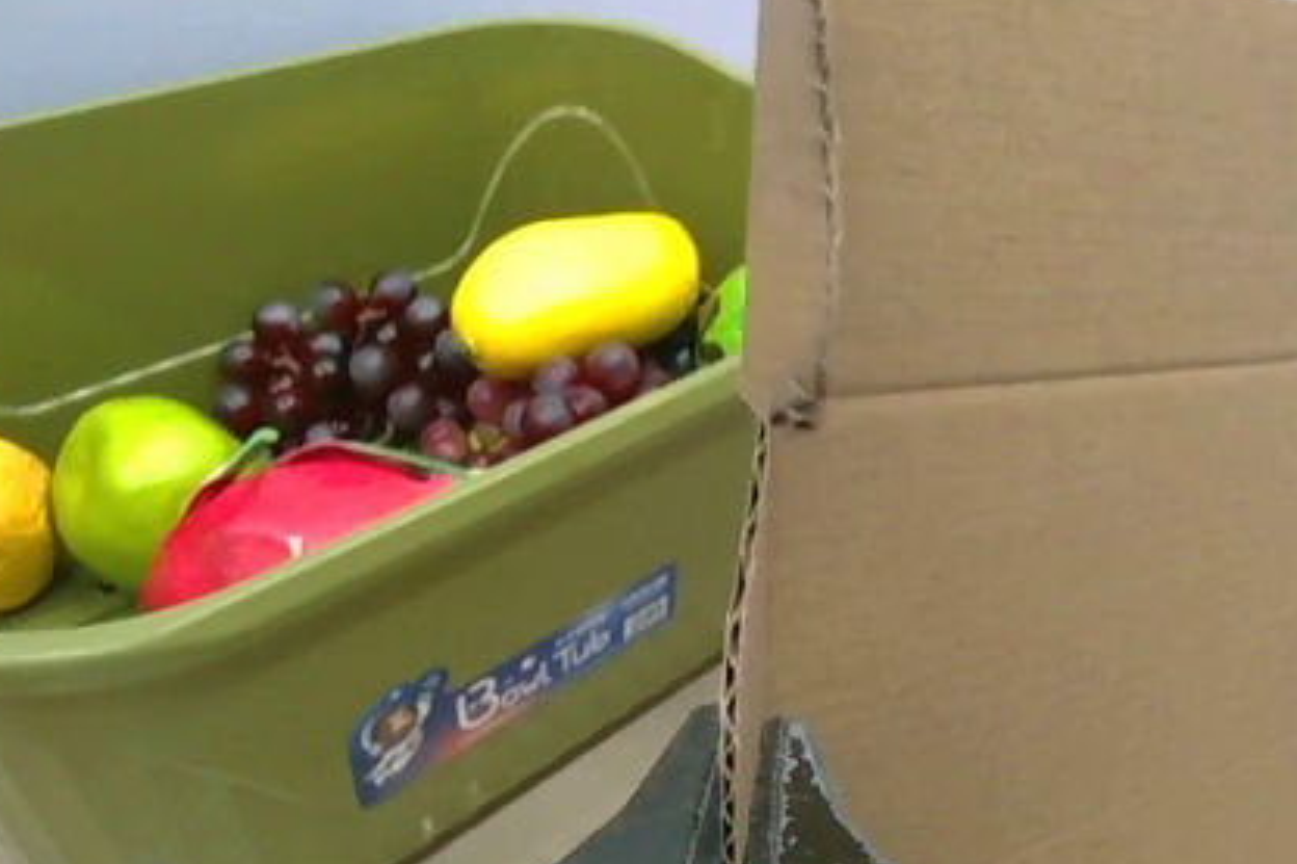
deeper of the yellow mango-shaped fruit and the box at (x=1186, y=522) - the yellow mango-shaped fruit
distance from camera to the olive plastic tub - 29 cm
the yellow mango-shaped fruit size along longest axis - 11 cm
